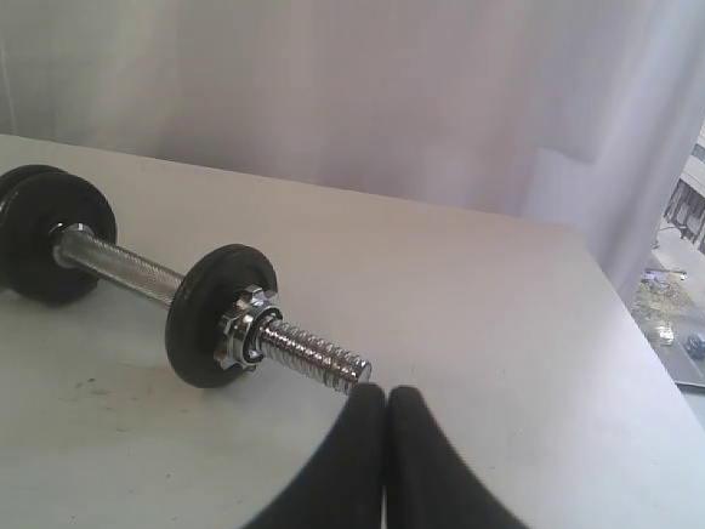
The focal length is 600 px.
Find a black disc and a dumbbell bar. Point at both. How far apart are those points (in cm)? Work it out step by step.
Black disc: pixel (233, 267), depth ~ 37.4 cm
Dumbbell bar: pixel (57, 223), depth ~ 42.7 cm
Offset across the image ~ 14.0 cm
Depth offset = 42.7 - 37.4 = 5.3 cm
Total distance = sqrt(offset across the image**2 + depth offset**2) = sqrt(14.0**2 + 5.3**2) = 15.0 cm
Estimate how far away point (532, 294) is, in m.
0.566
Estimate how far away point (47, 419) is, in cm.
34.5
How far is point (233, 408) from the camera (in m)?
0.374
